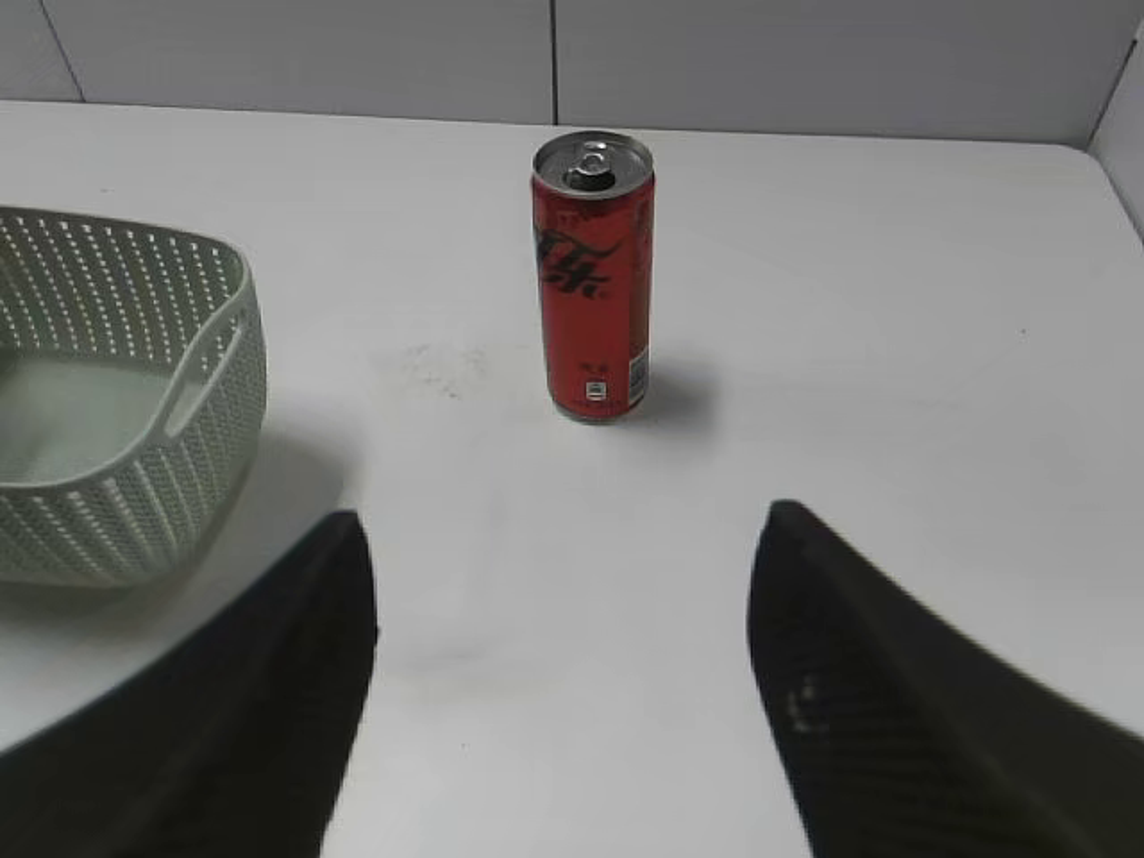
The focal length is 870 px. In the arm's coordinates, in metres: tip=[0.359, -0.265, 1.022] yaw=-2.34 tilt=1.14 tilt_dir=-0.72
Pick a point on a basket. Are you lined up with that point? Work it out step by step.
Basket: pixel (108, 465)
Where the gripper would land if lowered vertically: below the image
Offset right in the image ≈ -0.166 m
Offset up in the image ≈ 0.119 m
Image right, in the arm's axes = (cos(yaw), sin(yaw)) = (cos(-2.34), sin(-2.34)) = (-0.696, -0.718)
Image up, in the arm's axes = (-sin(yaw), cos(yaw)) = (0.718, -0.696)
Move = offset right × image right + offset up × image up = -0.166 × (-0.696, -0.718) + 0.119 × (0.718, -0.696) = (0.201, 0.036) m
Target = tip + move = (0.359, -0.265) + (0.201, 0.036) = (0.560, -0.229) m
Length of the move = √(0.201² + 0.036²) = 0.204 m
Lined up (within 0.02 m)? 0.204 ≥ 0.02, so no
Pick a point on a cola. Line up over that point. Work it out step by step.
Cola: pixel (590, 276)
Where the gripper would land if lowered vertically: below the image
Offset right in the image ≈ -0.002 m
Offset up in the image ≈ 0.231 m
Image right, in the arm's axes = (cos(yaw), sin(yaw)) = (cos(-2.34), sin(-2.34)) = (-0.696, -0.718)
Image up, in the arm's axes = (-sin(yaw), cos(yaw)) = (0.718, -0.696)
Move = offset right × image right + offset up × image up = -0.002 × (-0.696, -0.718) + 0.231 × (0.718, -0.696) = (0.167, -0.159) m
Target = tip + move = (0.359, -0.265) + (0.167, -0.159) = (0.526, -0.424) m
Length of the move = √(0.167² + (-0.159)²) = 0.231 m
Lined up before moving (within 0.02 m)? 0.231 ≥ 0.02, so no
